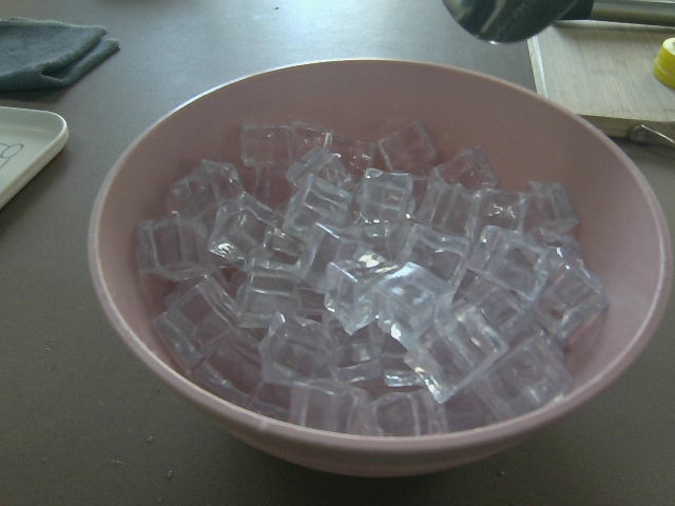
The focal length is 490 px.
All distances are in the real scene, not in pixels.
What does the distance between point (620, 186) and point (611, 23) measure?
0.37 meters

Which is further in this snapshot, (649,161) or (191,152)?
(649,161)

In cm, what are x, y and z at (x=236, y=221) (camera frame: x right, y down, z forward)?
(-4.3, -1.4, 20.7)

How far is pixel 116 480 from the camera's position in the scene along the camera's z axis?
0.665 feet

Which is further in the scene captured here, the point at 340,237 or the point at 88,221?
the point at 88,221

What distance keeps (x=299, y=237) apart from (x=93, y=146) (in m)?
0.25

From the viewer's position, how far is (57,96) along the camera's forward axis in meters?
0.42

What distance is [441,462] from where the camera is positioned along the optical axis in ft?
0.44

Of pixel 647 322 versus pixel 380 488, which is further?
pixel 380 488

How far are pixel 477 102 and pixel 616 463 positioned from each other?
0.18 m

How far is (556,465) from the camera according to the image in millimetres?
206

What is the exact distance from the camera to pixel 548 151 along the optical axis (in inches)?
9.33

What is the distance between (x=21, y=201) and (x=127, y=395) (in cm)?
17.9

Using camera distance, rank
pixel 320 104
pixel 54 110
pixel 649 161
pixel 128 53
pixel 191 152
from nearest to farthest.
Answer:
pixel 191 152
pixel 320 104
pixel 649 161
pixel 54 110
pixel 128 53

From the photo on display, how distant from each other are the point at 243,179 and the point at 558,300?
0.491 ft

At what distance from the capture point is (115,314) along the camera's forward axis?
0.460 feet

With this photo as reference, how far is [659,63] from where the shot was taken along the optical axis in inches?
15.59

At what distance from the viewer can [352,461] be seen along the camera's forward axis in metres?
0.13

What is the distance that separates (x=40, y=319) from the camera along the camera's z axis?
0.26 metres

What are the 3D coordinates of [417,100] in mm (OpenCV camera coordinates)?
(42, -83, 261)

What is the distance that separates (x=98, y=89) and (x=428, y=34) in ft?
1.05

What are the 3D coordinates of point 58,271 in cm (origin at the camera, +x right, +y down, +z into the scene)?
(-16.1, 0.9, 28.3)

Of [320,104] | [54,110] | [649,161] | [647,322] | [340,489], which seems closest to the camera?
[647,322]
